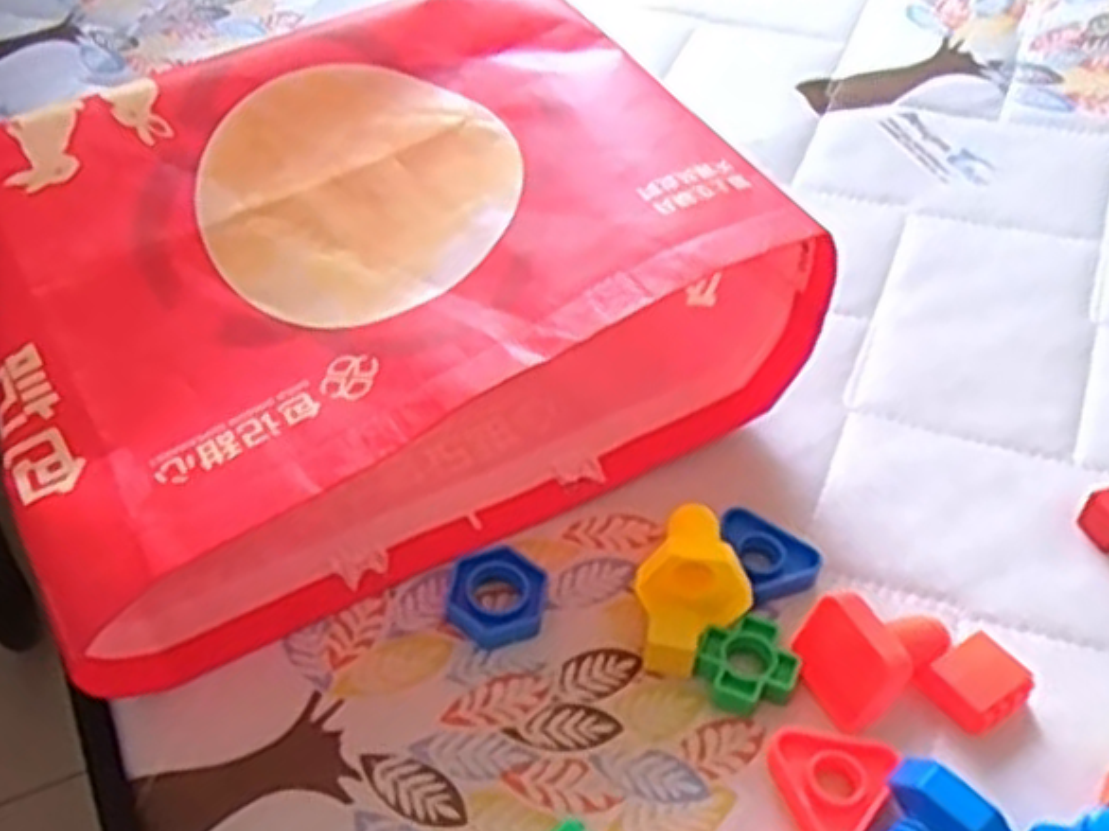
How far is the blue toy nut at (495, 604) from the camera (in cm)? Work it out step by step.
Endpoints: (496, 546), (496, 649)
Real size ≈ 4.5 cm
Size in pixels = 649 - 546 = 103 px
Focal length ≈ 1180 px
Distance = focal length * real size / size in pixels = 1180 * 4.5 / 103 = 51.6 cm
